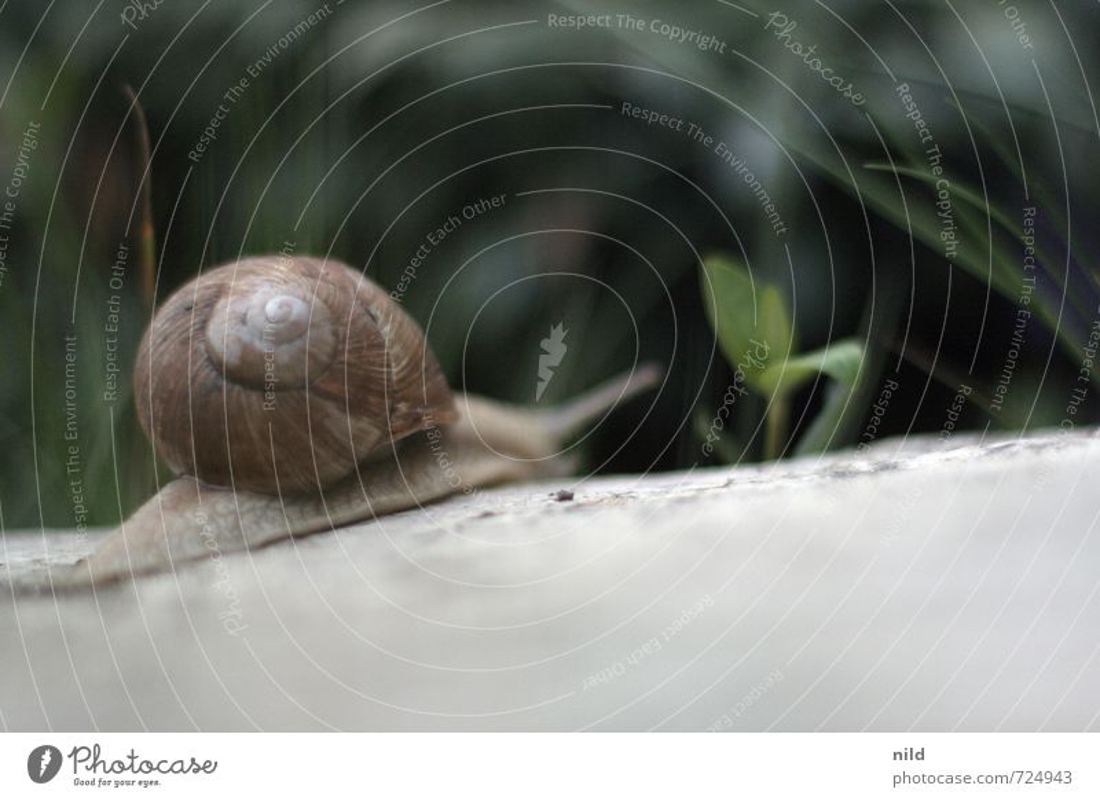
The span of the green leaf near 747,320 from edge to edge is 1cm.
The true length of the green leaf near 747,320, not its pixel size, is 2cm.
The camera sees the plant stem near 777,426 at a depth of 21cm.
